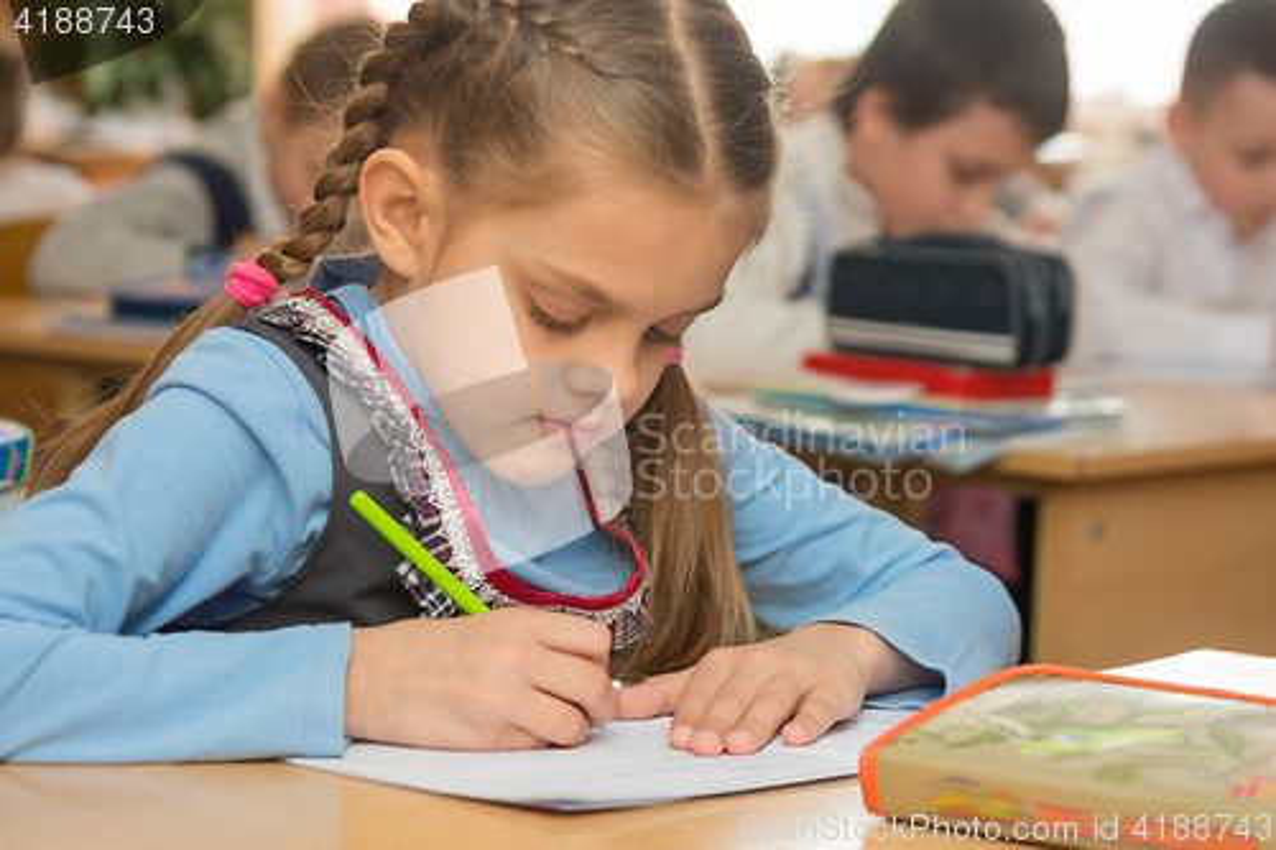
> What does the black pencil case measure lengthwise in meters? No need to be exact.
Approx. 0.2 m.
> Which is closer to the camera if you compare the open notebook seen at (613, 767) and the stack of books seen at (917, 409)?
The open notebook.
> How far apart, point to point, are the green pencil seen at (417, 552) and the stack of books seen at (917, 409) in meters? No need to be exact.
Approx. 0.7 m.
